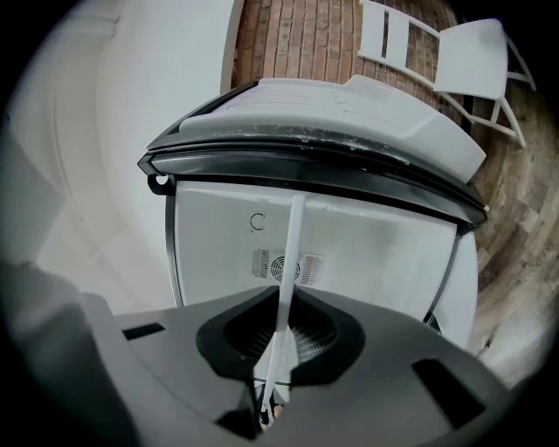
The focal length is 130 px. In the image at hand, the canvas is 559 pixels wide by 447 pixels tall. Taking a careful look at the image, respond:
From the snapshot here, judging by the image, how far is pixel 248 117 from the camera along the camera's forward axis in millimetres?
91

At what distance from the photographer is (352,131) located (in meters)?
0.083

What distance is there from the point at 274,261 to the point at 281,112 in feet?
1.081

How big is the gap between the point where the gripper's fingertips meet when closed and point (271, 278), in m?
0.280

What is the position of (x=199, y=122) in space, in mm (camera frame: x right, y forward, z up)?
(-78, 96, 95)

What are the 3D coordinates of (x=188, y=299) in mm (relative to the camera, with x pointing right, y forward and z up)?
(-152, 170, -127)

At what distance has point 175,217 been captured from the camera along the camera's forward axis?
15.0 centimetres

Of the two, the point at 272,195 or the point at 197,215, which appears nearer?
the point at 272,195

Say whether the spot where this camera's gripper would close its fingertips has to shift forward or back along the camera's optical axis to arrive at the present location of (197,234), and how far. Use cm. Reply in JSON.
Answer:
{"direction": "forward", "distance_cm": 7.7}

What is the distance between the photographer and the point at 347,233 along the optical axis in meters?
0.327

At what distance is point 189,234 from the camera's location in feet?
0.552

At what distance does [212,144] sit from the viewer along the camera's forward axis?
0.090 metres

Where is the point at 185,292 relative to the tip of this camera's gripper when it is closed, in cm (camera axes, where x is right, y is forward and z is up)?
(-14.4, 6.0, -5.9)

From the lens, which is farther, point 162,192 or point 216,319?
point 162,192

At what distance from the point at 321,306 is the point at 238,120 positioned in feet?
0.486

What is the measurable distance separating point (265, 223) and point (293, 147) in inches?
10.81

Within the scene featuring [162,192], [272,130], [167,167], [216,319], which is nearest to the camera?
[216,319]

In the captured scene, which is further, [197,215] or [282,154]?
[197,215]

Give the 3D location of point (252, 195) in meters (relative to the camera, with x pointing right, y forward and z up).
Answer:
(-0.031, 0.138, 0.029)

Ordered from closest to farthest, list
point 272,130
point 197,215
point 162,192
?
point 272,130 → point 162,192 → point 197,215

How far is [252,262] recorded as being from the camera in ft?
1.202

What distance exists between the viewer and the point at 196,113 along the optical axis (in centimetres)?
13.2

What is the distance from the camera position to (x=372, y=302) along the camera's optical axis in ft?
0.932

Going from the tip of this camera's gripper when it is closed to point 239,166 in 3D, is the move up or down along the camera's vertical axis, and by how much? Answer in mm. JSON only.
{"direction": "up", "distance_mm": 99}

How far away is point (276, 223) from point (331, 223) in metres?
0.143

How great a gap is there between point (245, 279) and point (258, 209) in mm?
217

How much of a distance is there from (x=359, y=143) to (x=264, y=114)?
3.06 inches
